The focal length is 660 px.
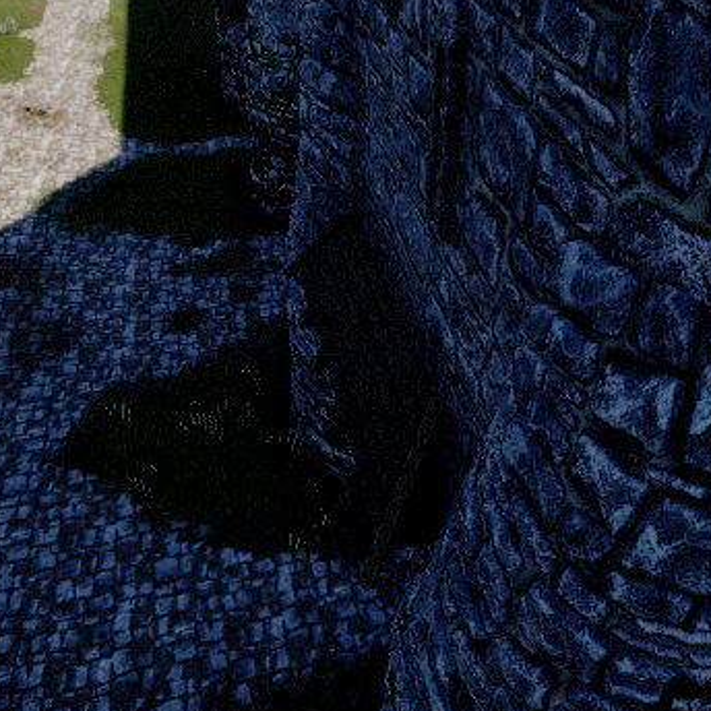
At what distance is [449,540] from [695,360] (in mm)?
3562

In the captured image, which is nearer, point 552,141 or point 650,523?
point 650,523

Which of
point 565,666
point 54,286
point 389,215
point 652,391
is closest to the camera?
point 652,391

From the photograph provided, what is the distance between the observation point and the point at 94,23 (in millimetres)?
37197

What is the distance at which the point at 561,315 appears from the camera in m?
4.02

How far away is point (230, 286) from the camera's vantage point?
20.1 meters

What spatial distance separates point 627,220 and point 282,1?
18.5 meters

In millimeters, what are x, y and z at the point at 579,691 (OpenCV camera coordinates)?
(1642, 2448, 4509)

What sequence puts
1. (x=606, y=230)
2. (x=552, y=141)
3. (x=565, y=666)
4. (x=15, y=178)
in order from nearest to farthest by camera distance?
(x=606, y=230), (x=552, y=141), (x=565, y=666), (x=15, y=178)

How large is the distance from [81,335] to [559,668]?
16355 mm

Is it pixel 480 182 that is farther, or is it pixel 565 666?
pixel 480 182

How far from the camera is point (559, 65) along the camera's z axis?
394 cm

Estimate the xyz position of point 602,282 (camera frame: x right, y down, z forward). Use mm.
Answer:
(1411, -413, 3565)

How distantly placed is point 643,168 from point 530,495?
7.59 ft

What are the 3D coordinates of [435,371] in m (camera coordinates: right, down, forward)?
(1.01, 0.20, 7.85)

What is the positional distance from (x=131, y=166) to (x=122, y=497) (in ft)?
48.9

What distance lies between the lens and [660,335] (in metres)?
3.19

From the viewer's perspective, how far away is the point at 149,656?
1184 cm

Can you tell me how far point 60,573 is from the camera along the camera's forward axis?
43.0 ft

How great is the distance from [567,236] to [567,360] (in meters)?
0.87

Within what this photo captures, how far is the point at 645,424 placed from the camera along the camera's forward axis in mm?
3264

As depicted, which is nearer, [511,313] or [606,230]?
[606,230]

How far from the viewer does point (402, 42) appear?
23.5ft
